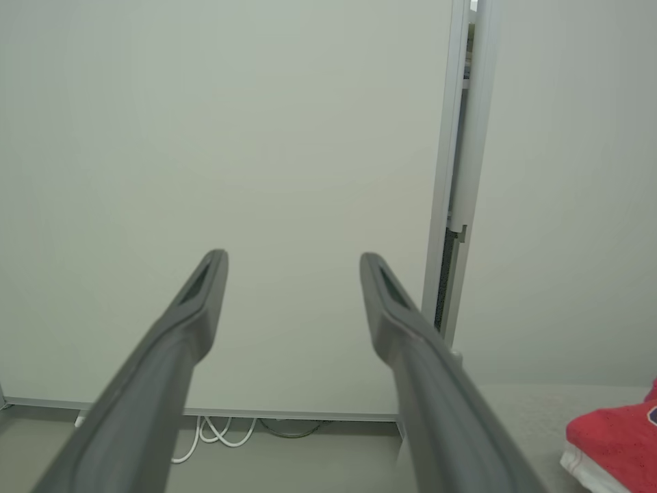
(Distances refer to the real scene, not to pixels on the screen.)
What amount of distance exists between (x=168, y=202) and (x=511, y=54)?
635mm

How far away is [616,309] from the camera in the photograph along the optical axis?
696mm

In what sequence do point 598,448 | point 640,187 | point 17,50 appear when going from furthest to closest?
point 640,187 → point 17,50 → point 598,448

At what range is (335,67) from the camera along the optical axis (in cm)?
54.7

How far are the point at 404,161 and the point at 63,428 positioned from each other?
95.5 cm

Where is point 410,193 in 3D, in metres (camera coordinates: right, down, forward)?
(0.146, -0.095, 0.613)

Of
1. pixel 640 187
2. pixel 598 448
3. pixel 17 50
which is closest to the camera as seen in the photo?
pixel 598 448

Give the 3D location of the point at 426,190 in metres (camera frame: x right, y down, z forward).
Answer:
(0.173, -0.101, 0.613)

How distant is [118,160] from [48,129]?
0.451 ft

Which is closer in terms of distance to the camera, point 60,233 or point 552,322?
point 60,233

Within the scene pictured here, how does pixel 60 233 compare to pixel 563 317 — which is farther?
pixel 563 317

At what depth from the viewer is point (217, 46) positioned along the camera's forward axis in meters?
0.53

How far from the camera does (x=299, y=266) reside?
63.9 cm

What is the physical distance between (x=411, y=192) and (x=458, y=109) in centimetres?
15.5

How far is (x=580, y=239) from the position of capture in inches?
25.65

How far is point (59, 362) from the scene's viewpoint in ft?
2.20

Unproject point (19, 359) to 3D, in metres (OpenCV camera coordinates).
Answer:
(-0.685, 0.252, 0.665)

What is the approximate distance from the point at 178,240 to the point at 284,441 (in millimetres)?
508

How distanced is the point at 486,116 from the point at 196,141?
0.50 meters

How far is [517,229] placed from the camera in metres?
0.64

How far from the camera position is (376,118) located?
1.882 feet

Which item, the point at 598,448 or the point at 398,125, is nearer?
the point at 598,448

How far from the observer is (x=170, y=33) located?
1.695 ft
